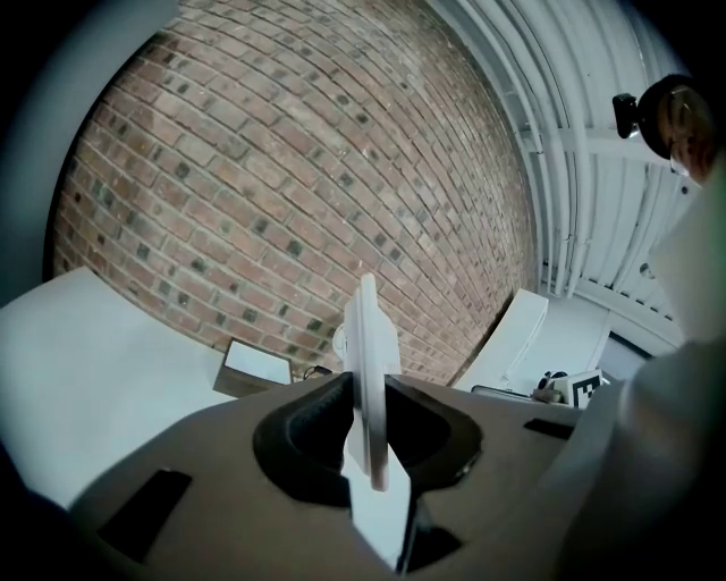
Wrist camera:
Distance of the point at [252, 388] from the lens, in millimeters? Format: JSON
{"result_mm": 357}
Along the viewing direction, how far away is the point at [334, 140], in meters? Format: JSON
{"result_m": 0.374}
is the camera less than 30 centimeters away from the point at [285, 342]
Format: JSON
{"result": false}
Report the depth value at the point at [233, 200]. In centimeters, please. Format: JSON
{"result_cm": 33.3}
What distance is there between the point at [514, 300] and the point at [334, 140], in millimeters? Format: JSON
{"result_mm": 1592}
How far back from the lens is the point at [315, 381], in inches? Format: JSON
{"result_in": 3.2}
